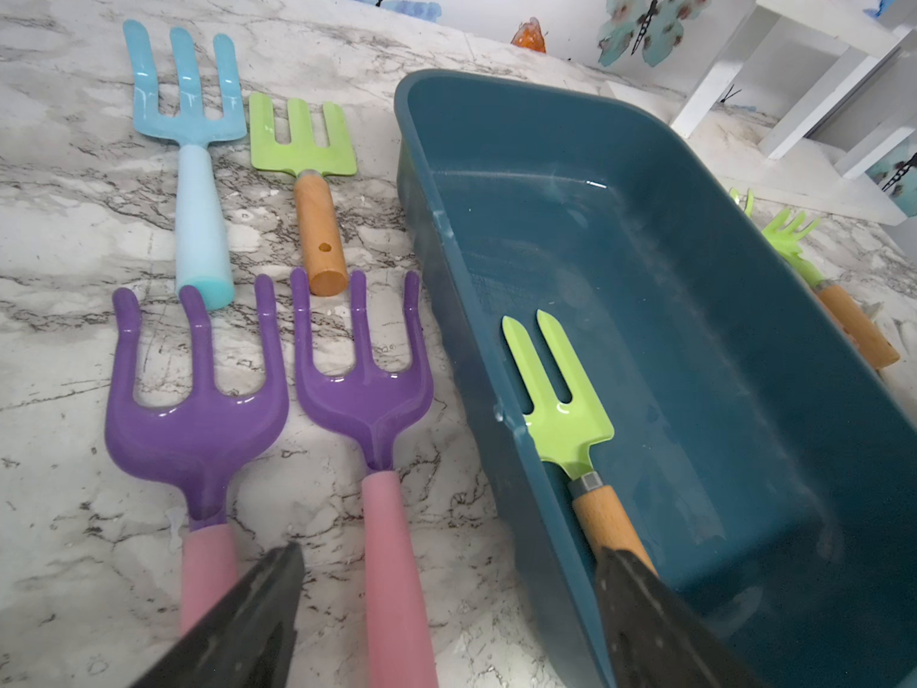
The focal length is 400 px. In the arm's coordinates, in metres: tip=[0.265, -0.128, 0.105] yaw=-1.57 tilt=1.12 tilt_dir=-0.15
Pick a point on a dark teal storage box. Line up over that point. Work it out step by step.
Dark teal storage box: pixel (806, 517)
Spot straight below the gripper: (390, 595)
Gap right in the picture ≈ 0.257 m
Gap up in the picture ≈ 0.046 m
Picture right, in the arm's axes = (cos(yaw), sin(yaw)) = (cos(-1.57), sin(-1.57)) = (0.001, -1.000)
Picture up, in the arm's axes = (-sin(yaw), cos(yaw)) = (1.000, 0.001)
Move = gap right × picture right + gap up × picture up = 0.257 × (0.001, -1.000) + 0.046 × (1.000, 0.001) = (0.046, -0.257) m
New position = tip + move = (0.265, -0.128) + (0.046, -0.257) = (0.311, -0.385) m
Length of the move = √(0.046² + (-0.257)²) = 0.261 m
Lined up to begin with (within 0.02 m)? 0.261 ≥ 0.02, so no
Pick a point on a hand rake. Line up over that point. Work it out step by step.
Hand rake: pixel (200, 229)
Spot straight below the gripper: (390, 595)
Gap right in the picture ≈ -0.112 m
Gap up in the picture ≈ 0.148 m
Picture right, in the arm's axes = (cos(yaw), sin(yaw)) = (cos(-1.57), sin(-1.57)) = (0.001, -1.000)
Picture up, in the arm's axes = (-sin(yaw), cos(yaw)) = (1.000, 0.001)
Move = gap right × picture right + gap up × picture up = -0.112 × (0.001, -1.000) + 0.148 × (1.000, 0.001) = (0.148, 0.112) m
New position = tip + move = (0.265, -0.128) + (0.148, 0.112) = (0.413, -0.016) m
Length of the move = √(0.148² + 0.112²) = 0.186 m
Lined up to begin with (within 0.02 m)? 0.186 ≥ 0.02, so no
